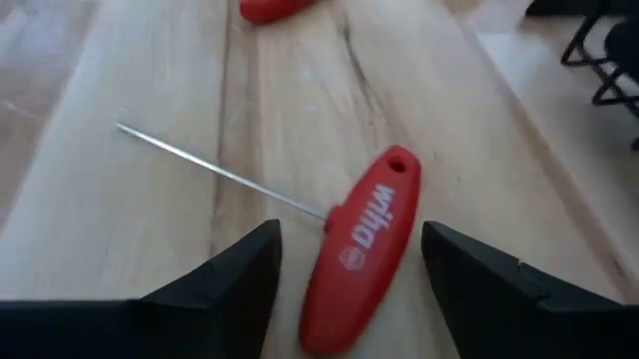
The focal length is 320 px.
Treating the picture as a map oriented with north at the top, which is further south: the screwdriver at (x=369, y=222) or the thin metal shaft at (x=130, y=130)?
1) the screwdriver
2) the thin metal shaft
1
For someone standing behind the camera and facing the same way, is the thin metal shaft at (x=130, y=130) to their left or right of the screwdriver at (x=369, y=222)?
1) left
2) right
1
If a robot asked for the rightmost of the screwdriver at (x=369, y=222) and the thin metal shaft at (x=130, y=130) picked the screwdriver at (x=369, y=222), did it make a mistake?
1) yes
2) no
2
